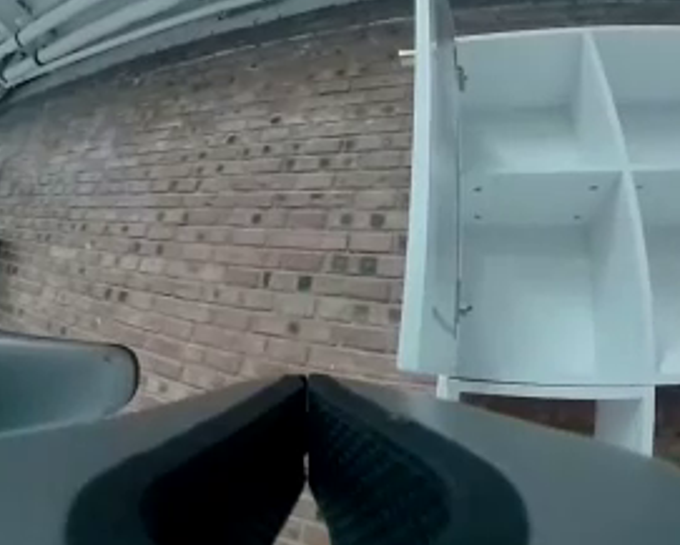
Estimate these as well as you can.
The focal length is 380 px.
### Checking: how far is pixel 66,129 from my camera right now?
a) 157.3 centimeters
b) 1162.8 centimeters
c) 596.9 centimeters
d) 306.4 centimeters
a) 157.3 centimeters

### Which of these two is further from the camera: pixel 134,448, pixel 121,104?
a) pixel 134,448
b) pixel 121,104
b) pixel 121,104

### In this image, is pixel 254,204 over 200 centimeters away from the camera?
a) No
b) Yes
a) No

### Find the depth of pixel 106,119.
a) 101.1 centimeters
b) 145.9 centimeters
b) 145.9 centimeters

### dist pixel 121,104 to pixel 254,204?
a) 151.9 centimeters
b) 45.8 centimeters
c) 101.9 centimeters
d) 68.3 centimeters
c) 101.9 centimeters

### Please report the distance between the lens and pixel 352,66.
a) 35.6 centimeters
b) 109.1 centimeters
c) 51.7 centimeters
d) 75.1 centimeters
b) 109.1 centimeters

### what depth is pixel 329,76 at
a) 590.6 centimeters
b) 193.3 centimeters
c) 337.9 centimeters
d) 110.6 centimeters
d) 110.6 centimeters

